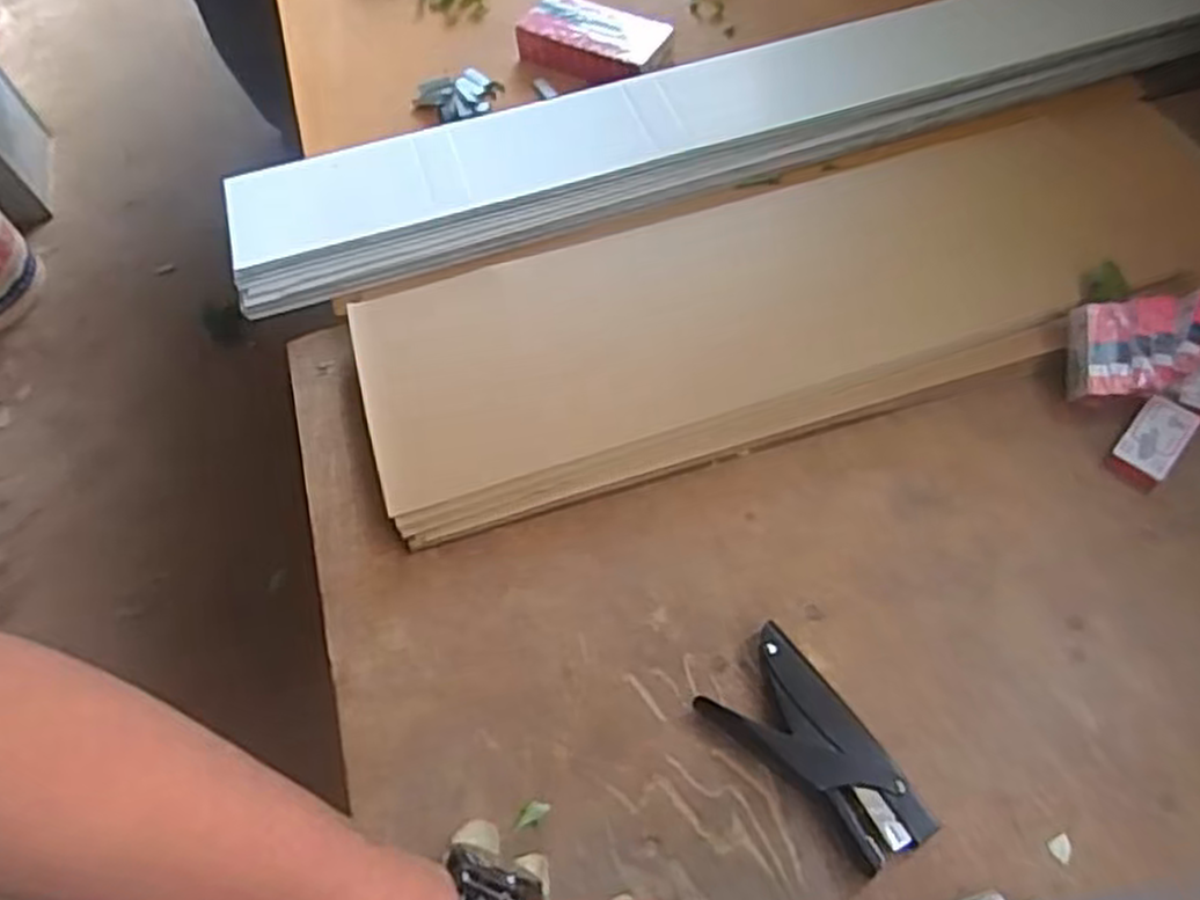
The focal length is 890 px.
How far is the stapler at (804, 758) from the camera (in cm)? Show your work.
Endpoints: (754, 647), (937, 830)
Real size ≈ 15.8 cm
Apparent size = √((937 - 754)² + (830 - 647)²) = 259 px
Distance from the camera = focal length · real size / apparent size = 890 · 15.8 / 259 = 54.3 cm
